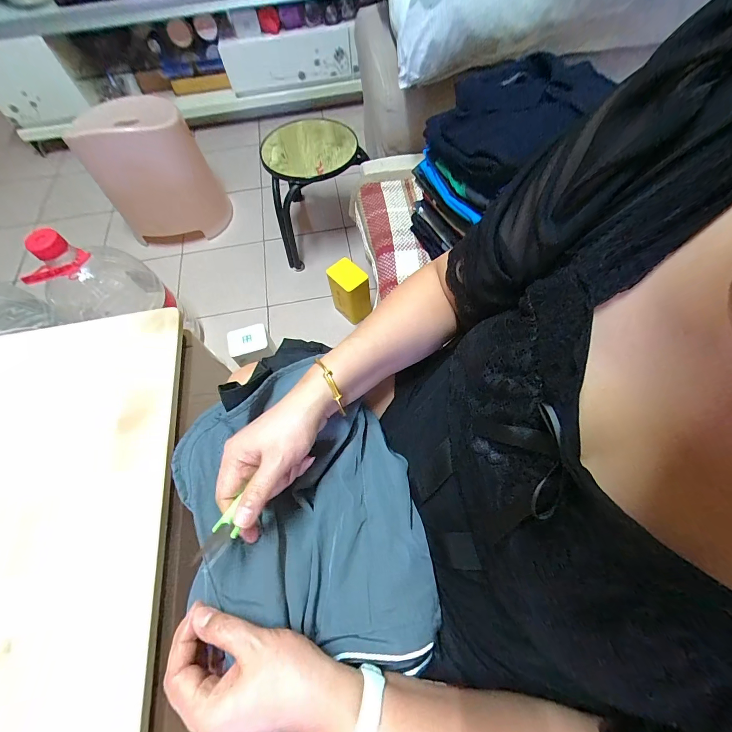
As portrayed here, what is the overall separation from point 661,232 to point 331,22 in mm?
1762

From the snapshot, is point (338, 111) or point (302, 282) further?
point (338, 111)

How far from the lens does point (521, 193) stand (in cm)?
27.2

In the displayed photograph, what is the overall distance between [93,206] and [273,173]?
0.975 metres

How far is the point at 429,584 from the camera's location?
12.21 inches

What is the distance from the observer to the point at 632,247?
19.6 centimetres

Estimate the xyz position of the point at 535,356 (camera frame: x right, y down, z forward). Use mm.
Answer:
(121, -7, 240)

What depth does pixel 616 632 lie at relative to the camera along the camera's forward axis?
18.1 centimetres

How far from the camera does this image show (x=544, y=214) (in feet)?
0.805

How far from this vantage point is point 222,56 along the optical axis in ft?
5.028

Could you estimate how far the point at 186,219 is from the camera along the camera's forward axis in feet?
4.409

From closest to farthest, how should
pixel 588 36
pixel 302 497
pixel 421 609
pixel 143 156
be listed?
pixel 421 609 < pixel 302 497 < pixel 588 36 < pixel 143 156

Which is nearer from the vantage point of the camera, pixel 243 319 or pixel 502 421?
pixel 502 421

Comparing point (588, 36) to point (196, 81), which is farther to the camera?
point (196, 81)

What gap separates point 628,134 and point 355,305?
0.810 m

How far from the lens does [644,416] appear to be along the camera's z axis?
19.7 cm

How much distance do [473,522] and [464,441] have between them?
0.211ft

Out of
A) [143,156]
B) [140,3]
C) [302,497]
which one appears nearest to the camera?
[302,497]

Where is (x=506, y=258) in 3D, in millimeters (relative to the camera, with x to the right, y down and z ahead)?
(118, -90, 283)

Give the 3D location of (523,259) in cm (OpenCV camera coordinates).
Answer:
(12.5, -8.4, 26.7)

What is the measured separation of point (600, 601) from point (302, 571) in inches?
9.66

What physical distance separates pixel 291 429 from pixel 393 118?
33.38 inches

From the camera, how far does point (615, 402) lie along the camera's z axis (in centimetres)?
21.1
